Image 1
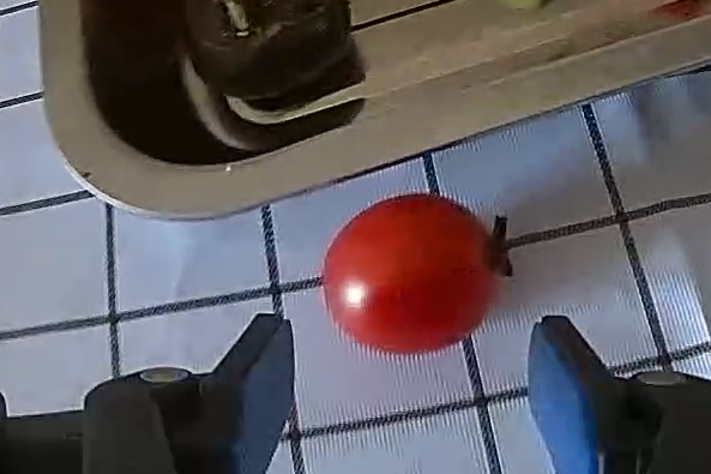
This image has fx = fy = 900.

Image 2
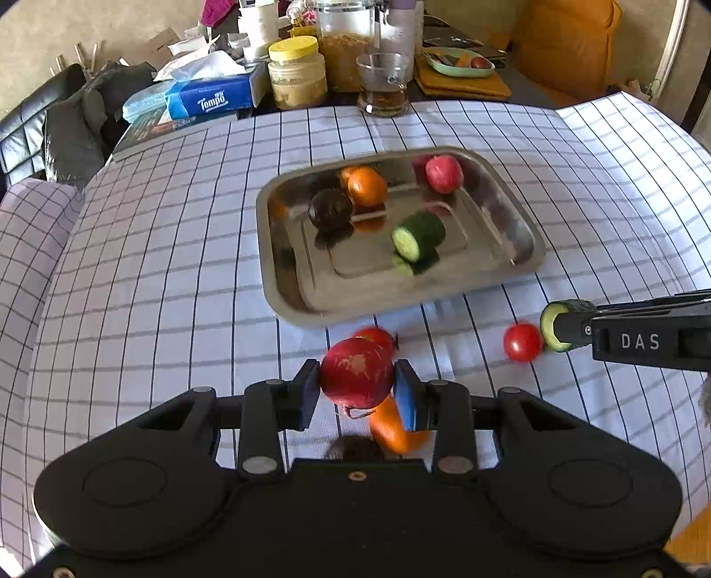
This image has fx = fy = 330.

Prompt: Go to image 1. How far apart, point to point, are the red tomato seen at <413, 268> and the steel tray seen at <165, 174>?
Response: 0.057 meters

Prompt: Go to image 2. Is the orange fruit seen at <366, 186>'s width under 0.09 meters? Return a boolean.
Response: True

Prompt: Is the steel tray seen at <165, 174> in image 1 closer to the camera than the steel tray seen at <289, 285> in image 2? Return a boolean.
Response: True

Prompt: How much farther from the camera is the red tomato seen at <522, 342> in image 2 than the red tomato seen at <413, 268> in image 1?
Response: 0.058 meters

